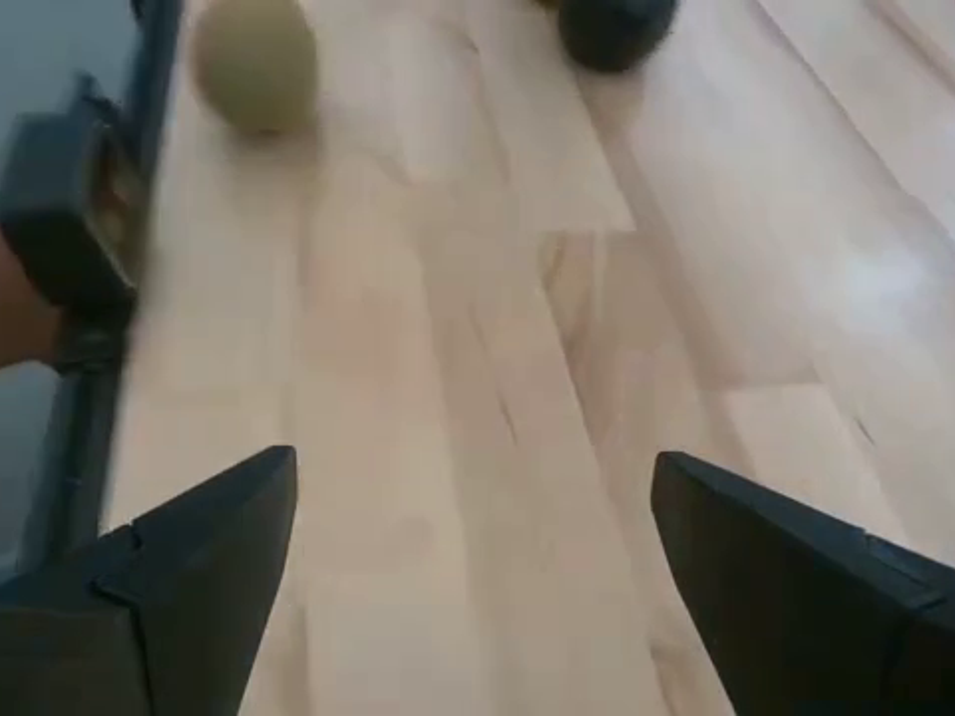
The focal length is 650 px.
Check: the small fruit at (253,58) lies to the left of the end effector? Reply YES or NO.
YES

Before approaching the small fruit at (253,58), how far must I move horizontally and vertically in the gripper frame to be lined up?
left 3.2 in, up 3.1 in

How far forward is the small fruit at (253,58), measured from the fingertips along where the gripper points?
7.4 in

